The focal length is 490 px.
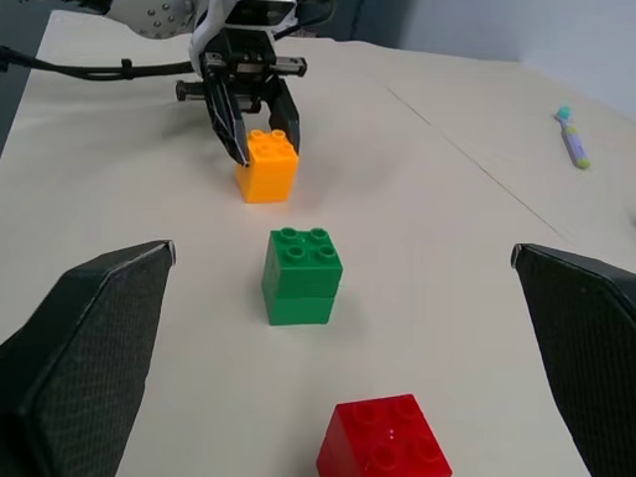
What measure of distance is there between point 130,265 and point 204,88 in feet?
0.954

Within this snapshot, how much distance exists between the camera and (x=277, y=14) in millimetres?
317

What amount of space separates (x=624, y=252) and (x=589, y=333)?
0.369 m

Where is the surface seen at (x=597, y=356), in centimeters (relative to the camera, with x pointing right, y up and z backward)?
(4.2, -1.8, -7.3)

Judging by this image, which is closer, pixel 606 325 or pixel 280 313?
pixel 606 325

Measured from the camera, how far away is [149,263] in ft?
0.290

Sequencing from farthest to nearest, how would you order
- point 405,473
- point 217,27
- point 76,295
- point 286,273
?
point 217,27 > point 286,273 > point 405,473 > point 76,295

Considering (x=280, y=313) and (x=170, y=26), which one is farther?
(x=170, y=26)

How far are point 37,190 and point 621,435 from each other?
33.1 centimetres

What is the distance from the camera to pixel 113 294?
0.073m

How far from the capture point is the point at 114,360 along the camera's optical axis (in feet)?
0.235

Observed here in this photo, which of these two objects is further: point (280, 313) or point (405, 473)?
point (280, 313)

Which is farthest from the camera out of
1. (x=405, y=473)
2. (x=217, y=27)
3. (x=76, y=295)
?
(x=217, y=27)

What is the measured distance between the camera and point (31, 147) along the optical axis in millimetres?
344

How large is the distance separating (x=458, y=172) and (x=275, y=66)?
197mm

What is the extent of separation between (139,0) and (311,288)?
260 millimetres

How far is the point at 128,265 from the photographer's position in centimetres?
7.9

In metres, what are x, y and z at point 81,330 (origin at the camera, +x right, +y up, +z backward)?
(-0.031, -0.012, -0.063)

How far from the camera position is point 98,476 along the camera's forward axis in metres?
0.066

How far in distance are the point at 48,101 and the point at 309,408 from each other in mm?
347

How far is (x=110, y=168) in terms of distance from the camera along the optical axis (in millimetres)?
345

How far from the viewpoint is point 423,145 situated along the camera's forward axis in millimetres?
488

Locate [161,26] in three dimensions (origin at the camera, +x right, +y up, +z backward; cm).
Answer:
(-12.3, 16.7, -37.4)
